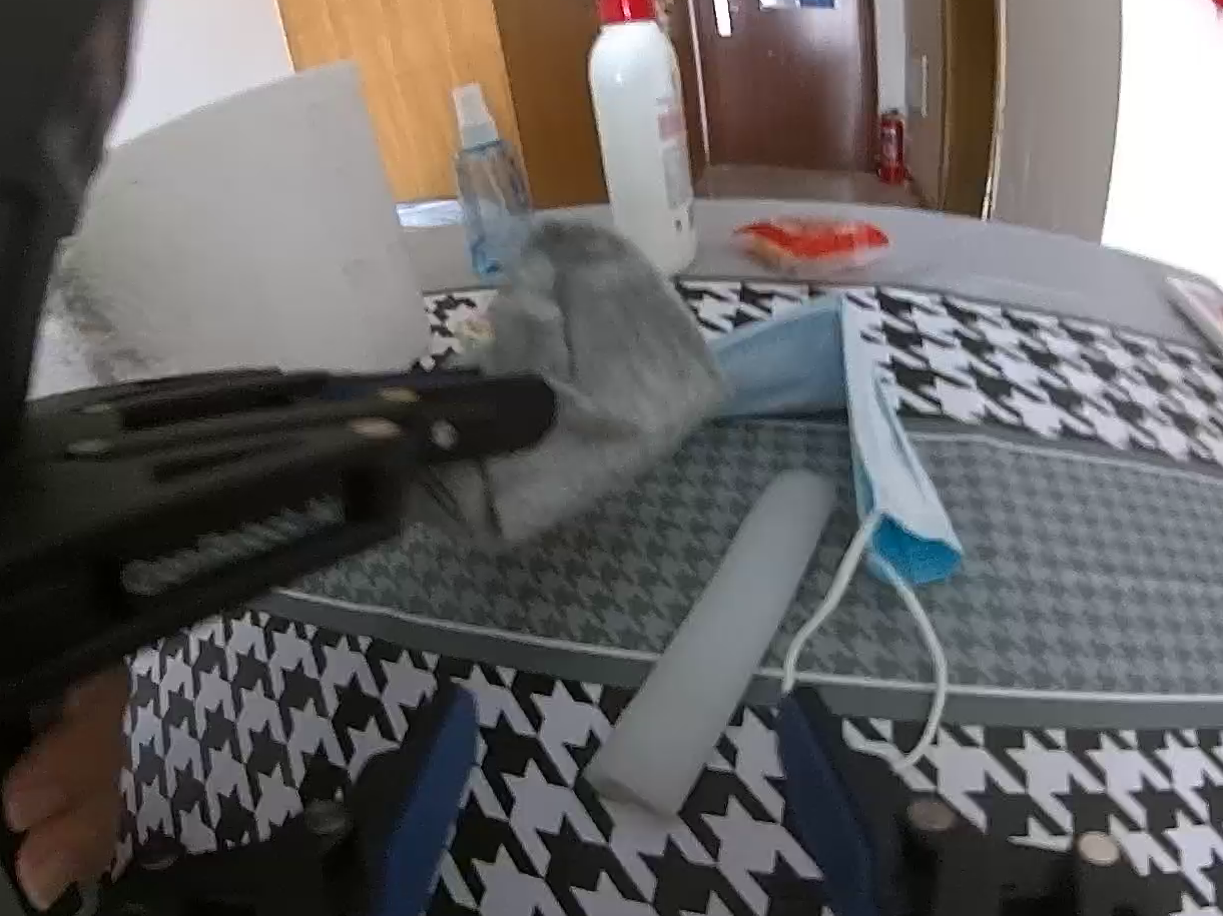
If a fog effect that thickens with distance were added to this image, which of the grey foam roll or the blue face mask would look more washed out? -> the blue face mask
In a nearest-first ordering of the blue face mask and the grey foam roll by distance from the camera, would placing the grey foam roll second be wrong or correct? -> wrong
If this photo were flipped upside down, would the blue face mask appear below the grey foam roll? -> yes
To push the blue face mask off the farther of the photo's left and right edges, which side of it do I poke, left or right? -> right
